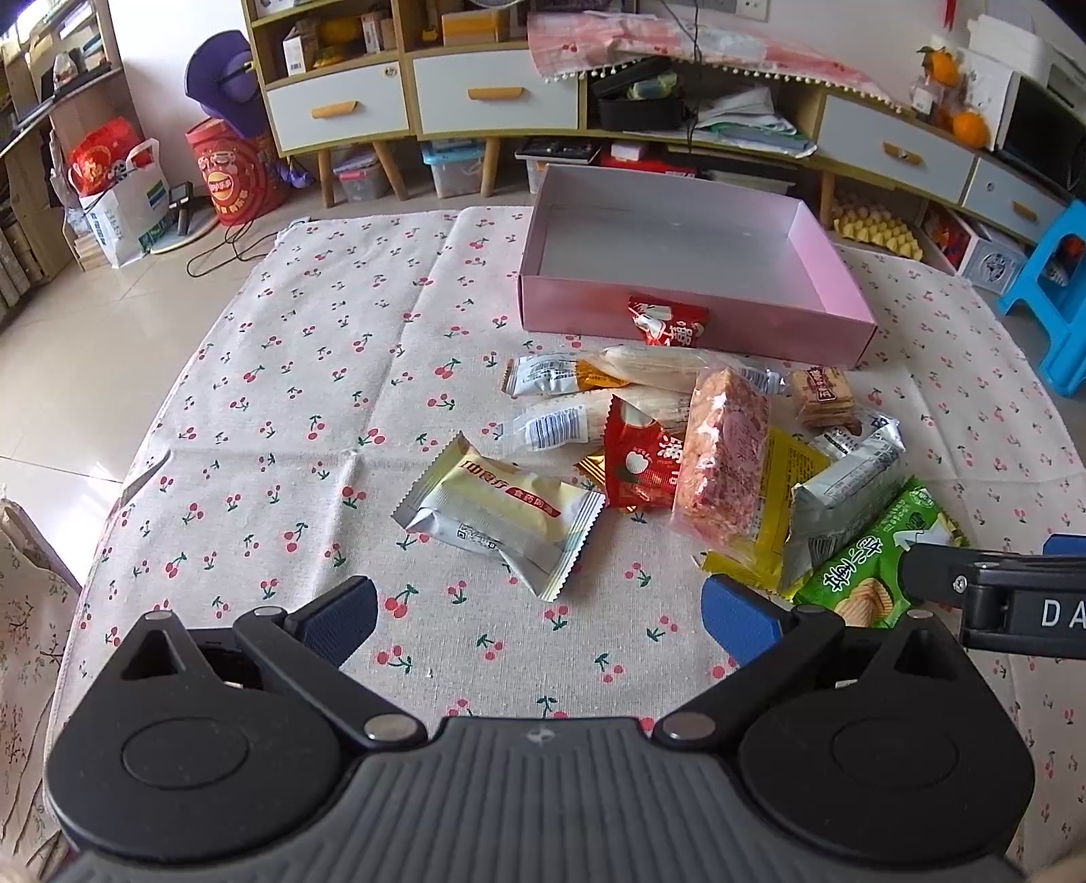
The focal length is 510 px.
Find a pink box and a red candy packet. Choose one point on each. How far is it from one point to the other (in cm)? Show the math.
Pink box: pixel (609, 234), depth ≈ 41.5 cm
Red candy packet: pixel (643, 455), depth ≈ 23.2 cm
Offset across the image ≈ 19.9 cm
Depth offset = 41.5 − 23.2 = 18.3 cm
Total distance = √(offset across the image² + depth offset²) = √(19.9² + 18.3²) = 27.0 cm
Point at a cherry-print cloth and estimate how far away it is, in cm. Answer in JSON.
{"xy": [371, 338], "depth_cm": 34.5}
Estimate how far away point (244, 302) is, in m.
0.385
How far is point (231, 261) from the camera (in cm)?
108.0
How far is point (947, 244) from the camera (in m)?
1.022
